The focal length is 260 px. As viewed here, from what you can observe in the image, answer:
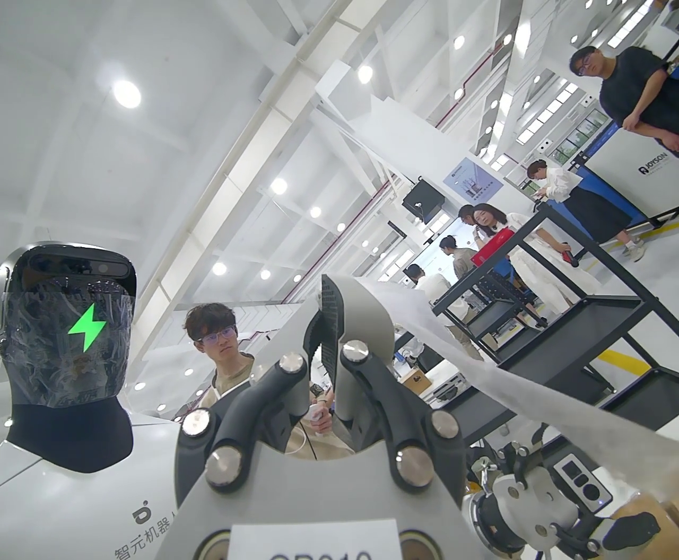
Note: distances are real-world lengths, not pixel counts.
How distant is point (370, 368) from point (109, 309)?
42.3 centimetres

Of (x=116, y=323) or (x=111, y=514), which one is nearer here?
(x=111, y=514)

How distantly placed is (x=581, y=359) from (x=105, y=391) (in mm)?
958

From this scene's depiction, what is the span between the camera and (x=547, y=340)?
0.811 meters

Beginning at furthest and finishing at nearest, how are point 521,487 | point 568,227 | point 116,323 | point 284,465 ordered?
point 568,227, point 116,323, point 521,487, point 284,465

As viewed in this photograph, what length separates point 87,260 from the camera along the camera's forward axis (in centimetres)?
32.7

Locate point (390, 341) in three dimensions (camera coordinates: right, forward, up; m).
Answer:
(0.021, 0.098, -0.024)

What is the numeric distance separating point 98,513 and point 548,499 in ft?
1.546

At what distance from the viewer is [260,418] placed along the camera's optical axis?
0.068 metres

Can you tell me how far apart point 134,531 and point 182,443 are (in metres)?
0.365

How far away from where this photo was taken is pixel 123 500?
27.7 centimetres

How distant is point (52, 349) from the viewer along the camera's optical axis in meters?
0.287

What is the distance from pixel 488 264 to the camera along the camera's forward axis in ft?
2.337

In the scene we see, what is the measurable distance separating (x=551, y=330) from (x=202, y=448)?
1.081 metres

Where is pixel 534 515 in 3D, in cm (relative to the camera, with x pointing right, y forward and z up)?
(19.9, 23.0, -23.2)

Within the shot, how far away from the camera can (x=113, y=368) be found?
0.349 m

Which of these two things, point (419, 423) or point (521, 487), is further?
point (521, 487)

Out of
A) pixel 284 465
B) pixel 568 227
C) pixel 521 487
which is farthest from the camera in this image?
pixel 568 227

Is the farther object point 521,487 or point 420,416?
point 521,487

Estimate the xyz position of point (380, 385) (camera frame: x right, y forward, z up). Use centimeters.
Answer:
(1.4, 7.6, -3.2)

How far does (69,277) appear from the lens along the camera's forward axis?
310 mm

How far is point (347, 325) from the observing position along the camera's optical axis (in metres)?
0.098

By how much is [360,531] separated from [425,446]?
0.077 ft
